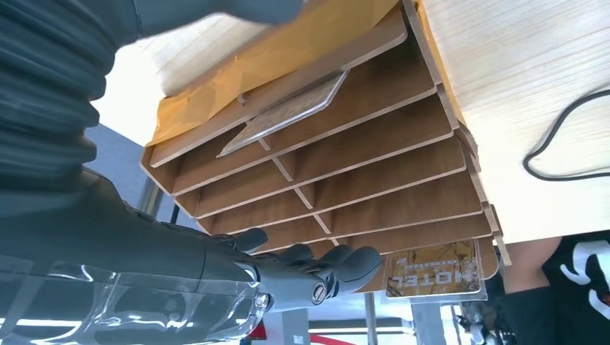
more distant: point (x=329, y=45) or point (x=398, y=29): Point (x=329, y=45)
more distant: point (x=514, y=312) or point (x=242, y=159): Point (x=514, y=312)
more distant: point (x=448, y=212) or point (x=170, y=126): Point (x=170, y=126)
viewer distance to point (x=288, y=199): 0.214m
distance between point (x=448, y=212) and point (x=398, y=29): 0.102m
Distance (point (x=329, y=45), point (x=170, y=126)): 0.126m
